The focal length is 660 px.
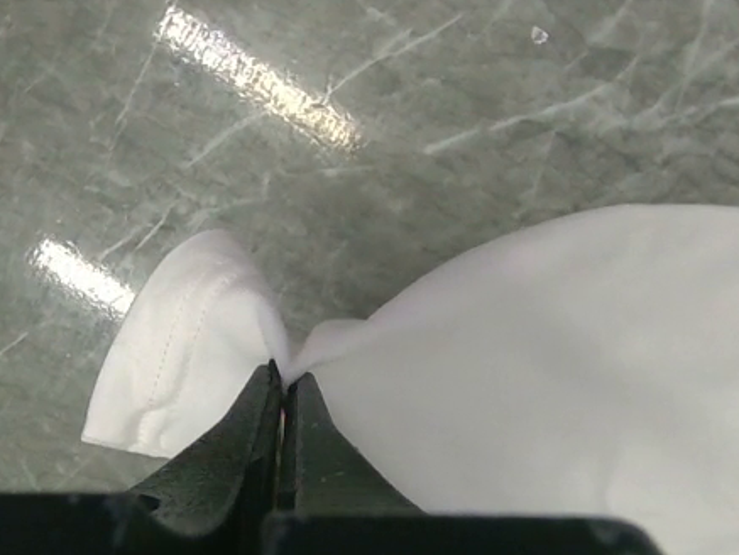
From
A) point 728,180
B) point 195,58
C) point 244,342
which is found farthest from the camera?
point 728,180

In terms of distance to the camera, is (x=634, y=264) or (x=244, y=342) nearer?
(x=244, y=342)

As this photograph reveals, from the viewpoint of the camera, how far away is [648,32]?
0.29m

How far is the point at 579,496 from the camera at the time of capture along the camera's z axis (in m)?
0.28

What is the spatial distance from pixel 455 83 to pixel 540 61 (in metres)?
0.04

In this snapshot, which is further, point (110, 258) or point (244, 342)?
point (110, 258)

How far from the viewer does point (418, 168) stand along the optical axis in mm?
291

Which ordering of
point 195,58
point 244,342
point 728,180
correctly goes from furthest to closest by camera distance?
point 728,180 → point 195,58 → point 244,342

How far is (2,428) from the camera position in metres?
0.29

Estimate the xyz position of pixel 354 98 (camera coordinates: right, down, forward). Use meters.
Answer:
(-0.007, -0.076, 0.285)

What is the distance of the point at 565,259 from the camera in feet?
0.95

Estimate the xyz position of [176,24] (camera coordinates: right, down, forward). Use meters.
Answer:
(-0.081, -0.106, 0.275)

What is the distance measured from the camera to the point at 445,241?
0.973 ft

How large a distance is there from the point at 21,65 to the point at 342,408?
19.8 cm

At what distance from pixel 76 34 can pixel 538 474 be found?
0.27 meters

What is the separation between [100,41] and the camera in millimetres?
273

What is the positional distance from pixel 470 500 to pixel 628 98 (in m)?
0.18

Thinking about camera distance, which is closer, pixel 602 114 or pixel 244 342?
pixel 244 342

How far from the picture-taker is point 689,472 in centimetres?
28.0

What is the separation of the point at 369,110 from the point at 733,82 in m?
0.15

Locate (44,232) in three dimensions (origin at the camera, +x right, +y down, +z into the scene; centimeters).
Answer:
(-14.4, -2.0, 28.2)

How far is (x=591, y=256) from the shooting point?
0.959 feet

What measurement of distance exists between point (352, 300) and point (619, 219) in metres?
0.12
